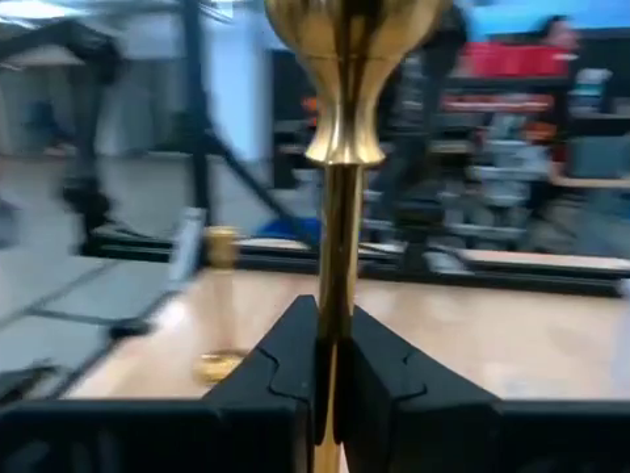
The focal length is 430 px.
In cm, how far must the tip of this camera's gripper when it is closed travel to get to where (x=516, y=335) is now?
51.6

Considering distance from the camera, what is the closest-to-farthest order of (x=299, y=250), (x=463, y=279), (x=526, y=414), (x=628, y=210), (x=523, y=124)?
(x=526, y=414) → (x=463, y=279) → (x=299, y=250) → (x=523, y=124) → (x=628, y=210)

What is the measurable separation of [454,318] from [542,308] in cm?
13.6

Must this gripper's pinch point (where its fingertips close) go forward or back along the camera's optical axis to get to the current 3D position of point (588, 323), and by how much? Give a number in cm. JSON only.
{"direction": "forward", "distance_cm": 47.0}

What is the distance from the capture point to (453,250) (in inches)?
29.81

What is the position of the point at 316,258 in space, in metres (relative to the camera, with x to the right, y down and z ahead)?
(0.001, 0.038, 0.738)

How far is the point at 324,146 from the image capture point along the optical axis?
7.7 cm

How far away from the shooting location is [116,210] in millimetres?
815

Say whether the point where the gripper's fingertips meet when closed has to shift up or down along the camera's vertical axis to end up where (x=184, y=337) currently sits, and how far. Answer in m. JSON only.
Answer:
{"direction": "down", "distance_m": 0.109}

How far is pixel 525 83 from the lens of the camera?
2.07 meters

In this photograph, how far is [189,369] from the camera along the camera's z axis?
0.46 m

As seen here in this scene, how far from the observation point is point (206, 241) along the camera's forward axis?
73.5cm

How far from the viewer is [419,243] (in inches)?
27.43

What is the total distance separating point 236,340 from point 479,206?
1.99 meters

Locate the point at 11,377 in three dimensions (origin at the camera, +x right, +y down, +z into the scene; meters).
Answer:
(-0.270, 0.126, 0.350)

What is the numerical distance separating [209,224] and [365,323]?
669 millimetres

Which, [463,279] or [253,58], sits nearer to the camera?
[463,279]

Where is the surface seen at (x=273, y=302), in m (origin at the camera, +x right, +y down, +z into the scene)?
(-0.063, 0.098, 0.626)

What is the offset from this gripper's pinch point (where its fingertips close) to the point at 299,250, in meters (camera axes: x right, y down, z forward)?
(-0.030, 0.006, 0.662)

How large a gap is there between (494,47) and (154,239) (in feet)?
6.27

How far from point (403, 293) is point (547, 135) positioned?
181.7 centimetres

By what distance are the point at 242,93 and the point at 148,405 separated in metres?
5.00

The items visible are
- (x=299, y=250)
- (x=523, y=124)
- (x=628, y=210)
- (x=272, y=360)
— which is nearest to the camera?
(x=272, y=360)

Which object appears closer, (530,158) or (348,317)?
(348,317)

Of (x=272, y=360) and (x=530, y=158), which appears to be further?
(x=530, y=158)

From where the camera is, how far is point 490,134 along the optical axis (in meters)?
2.14

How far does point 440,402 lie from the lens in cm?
5.8
